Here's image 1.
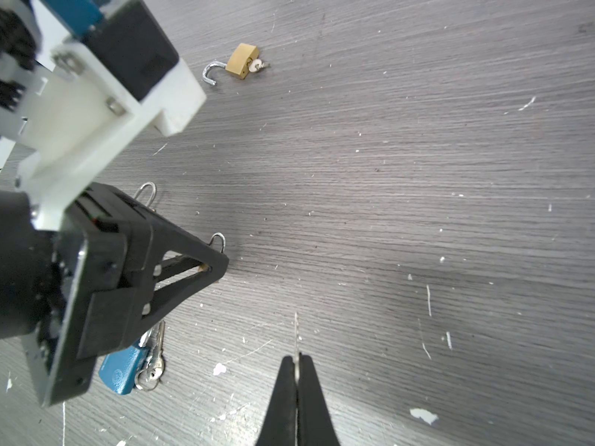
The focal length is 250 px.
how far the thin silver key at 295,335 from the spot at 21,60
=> 175 millimeters
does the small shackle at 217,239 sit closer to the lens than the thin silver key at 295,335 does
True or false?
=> false
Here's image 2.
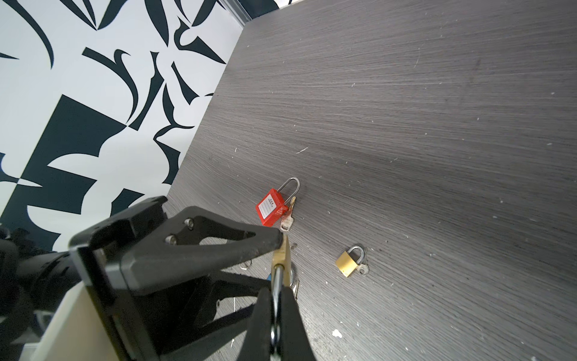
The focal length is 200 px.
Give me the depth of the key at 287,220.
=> 317 millimeters
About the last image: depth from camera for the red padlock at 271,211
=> 321 millimeters
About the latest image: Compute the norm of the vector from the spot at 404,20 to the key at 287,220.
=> 332 millimeters
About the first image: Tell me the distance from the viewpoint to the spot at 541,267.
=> 136 millimeters
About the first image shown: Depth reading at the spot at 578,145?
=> 147 millimeters
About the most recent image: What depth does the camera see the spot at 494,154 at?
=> 194 millimeters
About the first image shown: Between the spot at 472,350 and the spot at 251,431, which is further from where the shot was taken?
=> the spot at 251,431
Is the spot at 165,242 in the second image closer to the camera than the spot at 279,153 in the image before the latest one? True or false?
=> true
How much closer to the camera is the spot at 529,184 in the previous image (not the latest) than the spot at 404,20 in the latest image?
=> 150 millimeters
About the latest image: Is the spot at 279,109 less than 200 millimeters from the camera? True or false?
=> false
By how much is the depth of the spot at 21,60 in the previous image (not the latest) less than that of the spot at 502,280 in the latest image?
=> 83 millimeters
